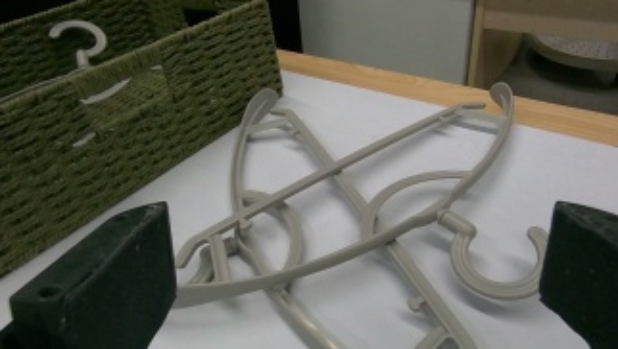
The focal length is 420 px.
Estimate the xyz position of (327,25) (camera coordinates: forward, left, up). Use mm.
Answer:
(1749, -77, 612)

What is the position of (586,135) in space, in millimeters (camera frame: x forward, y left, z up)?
(408, -276, 39)

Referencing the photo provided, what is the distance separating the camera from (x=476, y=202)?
336 mm

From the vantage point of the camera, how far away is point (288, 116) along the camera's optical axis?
1.503 ft

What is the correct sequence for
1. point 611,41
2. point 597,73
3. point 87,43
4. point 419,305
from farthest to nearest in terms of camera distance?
1. point 597,73
2. point 611,41
3. point 87,43
4. point 419,305

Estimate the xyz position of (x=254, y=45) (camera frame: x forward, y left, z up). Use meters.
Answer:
(0.472, 0.060, 0.143)

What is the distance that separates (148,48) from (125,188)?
130 millimetres

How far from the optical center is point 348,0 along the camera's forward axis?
1624mm

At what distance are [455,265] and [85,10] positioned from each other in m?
0.558

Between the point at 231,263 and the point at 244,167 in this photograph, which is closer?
the point at 231,263

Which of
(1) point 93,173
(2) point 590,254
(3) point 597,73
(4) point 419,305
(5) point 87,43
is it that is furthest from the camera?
(3) point 597,73

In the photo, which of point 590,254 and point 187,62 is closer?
point 590,254

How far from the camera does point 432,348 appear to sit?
0.234m

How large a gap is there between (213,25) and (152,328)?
391 mm

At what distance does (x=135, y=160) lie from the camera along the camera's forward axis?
1.303 ft

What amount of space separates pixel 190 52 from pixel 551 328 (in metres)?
0.377

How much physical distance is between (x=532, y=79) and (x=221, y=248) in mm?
1731

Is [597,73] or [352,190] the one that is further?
[597,73]

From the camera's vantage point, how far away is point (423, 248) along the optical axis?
0.306 meters

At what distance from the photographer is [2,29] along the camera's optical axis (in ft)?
1.629

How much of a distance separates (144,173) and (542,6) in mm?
1302

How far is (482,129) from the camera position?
416mm

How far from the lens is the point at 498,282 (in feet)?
0.843
